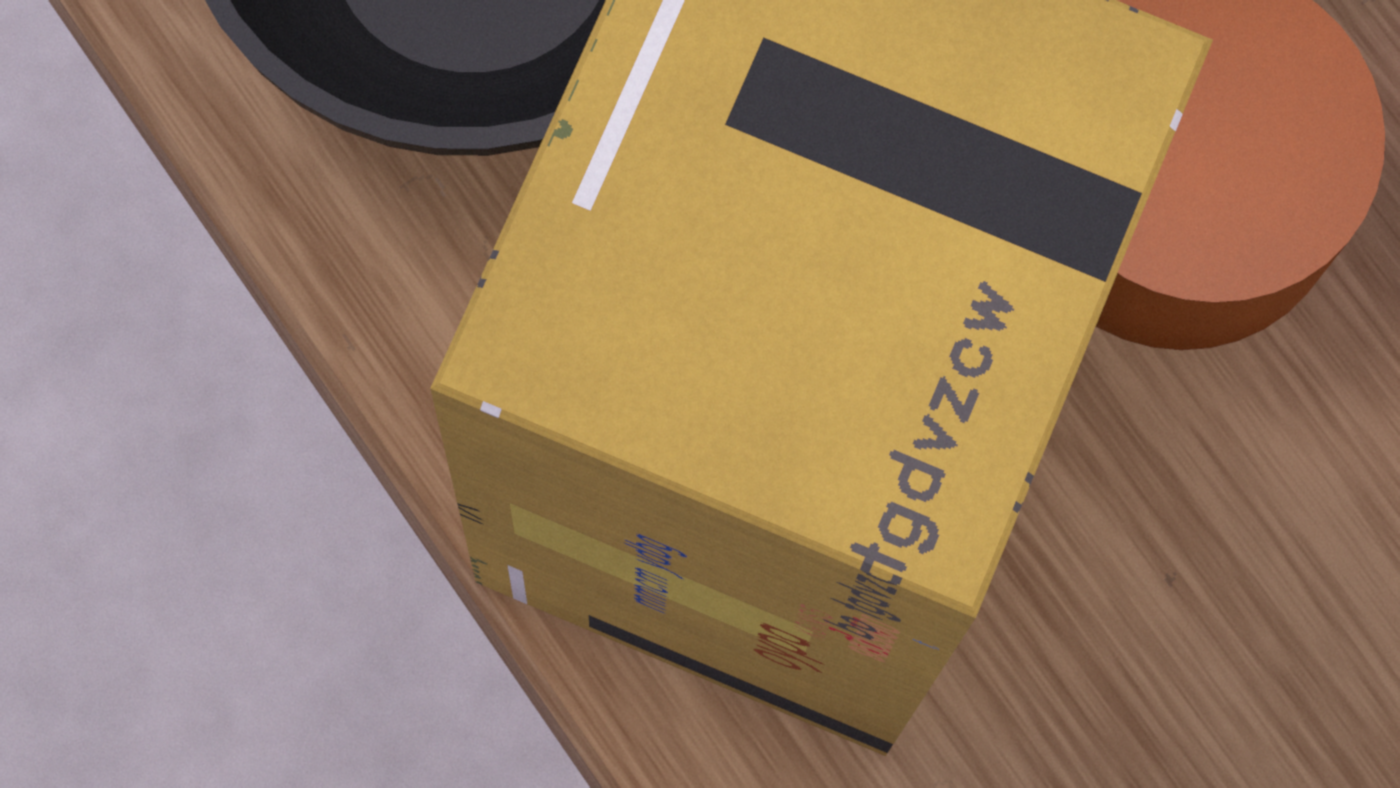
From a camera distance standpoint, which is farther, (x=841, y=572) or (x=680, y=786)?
(x=680, y=786)

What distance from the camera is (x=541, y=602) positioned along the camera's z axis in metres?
0.48

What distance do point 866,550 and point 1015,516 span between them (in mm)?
16

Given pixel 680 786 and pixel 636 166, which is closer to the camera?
pixel 636 166

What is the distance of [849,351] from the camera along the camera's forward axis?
37.1 centimetres

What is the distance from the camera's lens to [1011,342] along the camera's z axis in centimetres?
37.1

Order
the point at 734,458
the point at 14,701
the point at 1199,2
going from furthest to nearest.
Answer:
the point at 14,701 > the point at 1199,2 > the point at 734,458

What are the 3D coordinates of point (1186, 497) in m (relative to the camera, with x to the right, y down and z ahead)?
(0.069, 0.015, 0.497)

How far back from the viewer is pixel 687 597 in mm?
429

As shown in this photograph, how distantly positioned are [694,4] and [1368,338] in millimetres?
161

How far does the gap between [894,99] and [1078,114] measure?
0.065 feet

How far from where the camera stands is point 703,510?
0.37m

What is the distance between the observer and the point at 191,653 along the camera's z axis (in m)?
1.26

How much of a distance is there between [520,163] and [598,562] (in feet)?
0.30

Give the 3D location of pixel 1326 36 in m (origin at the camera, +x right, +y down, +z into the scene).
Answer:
(0.087, -0.049, 0.482)

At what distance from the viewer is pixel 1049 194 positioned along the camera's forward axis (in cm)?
37.5

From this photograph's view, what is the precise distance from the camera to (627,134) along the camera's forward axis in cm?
37.5
